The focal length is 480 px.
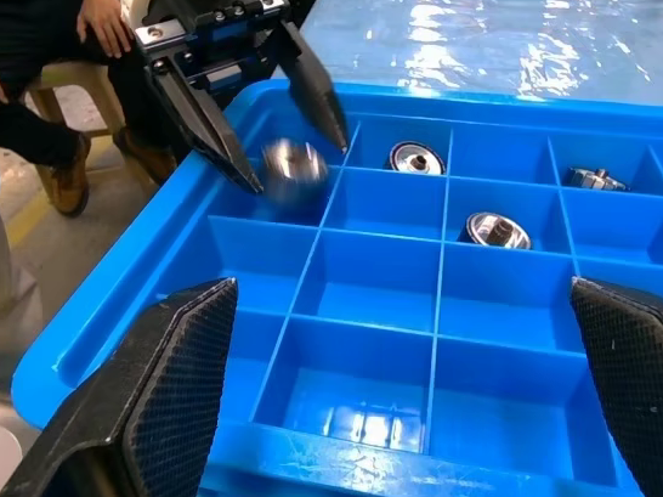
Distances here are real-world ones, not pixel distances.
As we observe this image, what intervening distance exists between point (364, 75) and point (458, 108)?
0.592 feet

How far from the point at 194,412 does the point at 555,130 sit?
0.241m

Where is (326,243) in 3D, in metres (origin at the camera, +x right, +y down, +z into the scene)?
(-0.002, -0.002, 0.213)

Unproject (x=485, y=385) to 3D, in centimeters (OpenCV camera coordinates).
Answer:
(5.9, 5.2, 18.0)

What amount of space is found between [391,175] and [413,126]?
0.153 feet

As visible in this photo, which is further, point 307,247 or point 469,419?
point 307,247

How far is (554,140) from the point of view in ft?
0.828

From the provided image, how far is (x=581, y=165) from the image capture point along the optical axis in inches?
10.09

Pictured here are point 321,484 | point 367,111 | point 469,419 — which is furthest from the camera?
point 367,111

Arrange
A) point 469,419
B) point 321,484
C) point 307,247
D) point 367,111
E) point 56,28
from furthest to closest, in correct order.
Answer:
point 56,28 > point 367,111 > point 307,247 > point 469,419 > point 321,484

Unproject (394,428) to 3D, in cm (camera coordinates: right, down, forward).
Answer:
(2.4, 6.8, 18.1)

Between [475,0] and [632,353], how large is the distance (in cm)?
60.1

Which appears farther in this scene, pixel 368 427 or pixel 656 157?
pixel 656 157

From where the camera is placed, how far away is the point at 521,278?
0.203 metres

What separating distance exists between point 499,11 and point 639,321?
1.854 feet

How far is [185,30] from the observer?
0.737ft

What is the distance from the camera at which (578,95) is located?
37.8 cm

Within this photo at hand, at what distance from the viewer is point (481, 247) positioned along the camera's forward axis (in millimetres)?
198

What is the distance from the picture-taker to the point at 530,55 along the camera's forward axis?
43.9cm

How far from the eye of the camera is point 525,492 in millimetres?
110

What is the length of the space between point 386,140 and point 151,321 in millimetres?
220

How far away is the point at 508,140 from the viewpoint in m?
0.259

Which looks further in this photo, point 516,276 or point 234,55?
point 234,55
